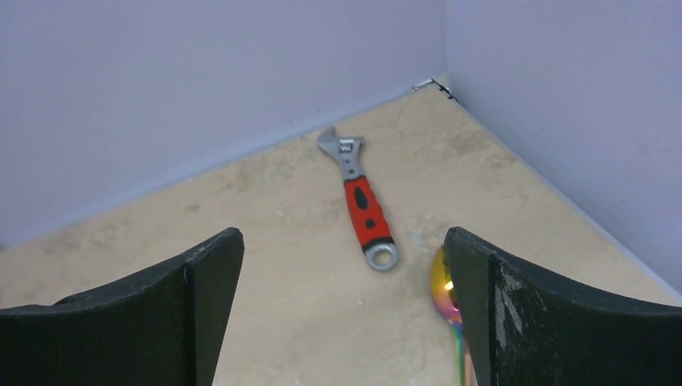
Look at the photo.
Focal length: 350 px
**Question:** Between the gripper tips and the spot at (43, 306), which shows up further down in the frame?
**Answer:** In the frame, the spot at (43, 306) appears further down.

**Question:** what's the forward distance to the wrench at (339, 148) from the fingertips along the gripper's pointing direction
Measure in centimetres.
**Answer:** Something like 26.9 cm.

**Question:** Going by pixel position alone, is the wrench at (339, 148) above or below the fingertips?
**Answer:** In the picture, the wrench at (339, 148) is above the fingertips.

